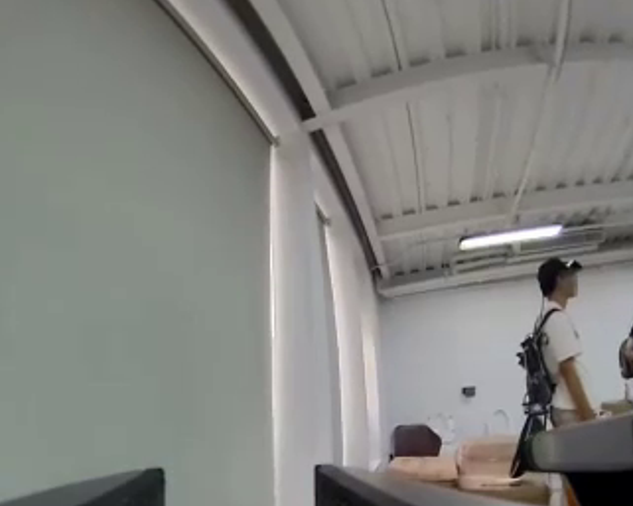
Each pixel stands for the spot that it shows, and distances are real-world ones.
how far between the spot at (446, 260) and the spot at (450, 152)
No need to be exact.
About 2.2 metres
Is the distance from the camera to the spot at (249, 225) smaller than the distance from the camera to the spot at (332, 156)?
Yes
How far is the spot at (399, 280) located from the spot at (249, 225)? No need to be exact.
About 3.6 metres
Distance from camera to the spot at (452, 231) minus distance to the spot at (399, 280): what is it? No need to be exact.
About -0.8 metres
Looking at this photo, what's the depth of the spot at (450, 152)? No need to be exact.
About 2.6 metres
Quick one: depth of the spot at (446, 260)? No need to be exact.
About 4.4 metres
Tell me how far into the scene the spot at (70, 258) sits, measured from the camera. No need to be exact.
About 0.4 metres
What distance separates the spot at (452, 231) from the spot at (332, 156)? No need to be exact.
About 1.9 metres
